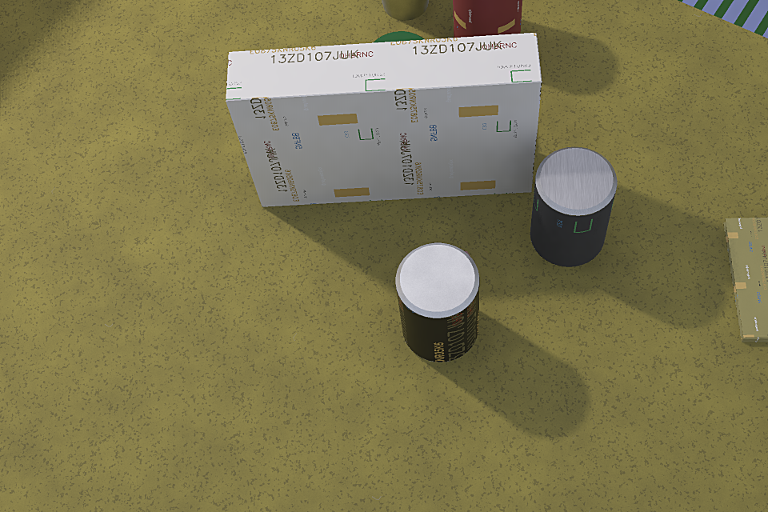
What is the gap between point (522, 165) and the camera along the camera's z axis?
3.435 feet

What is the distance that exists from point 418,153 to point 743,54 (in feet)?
1.31

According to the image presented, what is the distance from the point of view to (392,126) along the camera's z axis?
983mm

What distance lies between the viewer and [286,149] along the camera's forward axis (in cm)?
101.4

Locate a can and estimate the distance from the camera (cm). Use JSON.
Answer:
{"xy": [438, 302], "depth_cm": 92.2}

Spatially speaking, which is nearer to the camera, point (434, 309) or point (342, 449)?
point (434, 309)

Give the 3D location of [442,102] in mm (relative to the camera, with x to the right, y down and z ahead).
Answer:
(52, -138, 952)

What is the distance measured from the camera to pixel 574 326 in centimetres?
102.1

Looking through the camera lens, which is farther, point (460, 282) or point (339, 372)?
point (339, 372)

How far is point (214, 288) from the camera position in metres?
1.07

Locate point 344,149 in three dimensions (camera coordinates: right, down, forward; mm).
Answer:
(-38, -102, 1016)

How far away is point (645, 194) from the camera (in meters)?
1.08

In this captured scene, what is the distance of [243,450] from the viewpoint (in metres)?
0.99

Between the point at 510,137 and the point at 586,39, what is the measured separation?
242 millimetres

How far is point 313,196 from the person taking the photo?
3.581 feet

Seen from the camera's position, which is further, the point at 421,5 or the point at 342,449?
the point at 421,5

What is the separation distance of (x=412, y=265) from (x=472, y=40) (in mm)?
210

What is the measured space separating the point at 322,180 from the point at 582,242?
264 mm
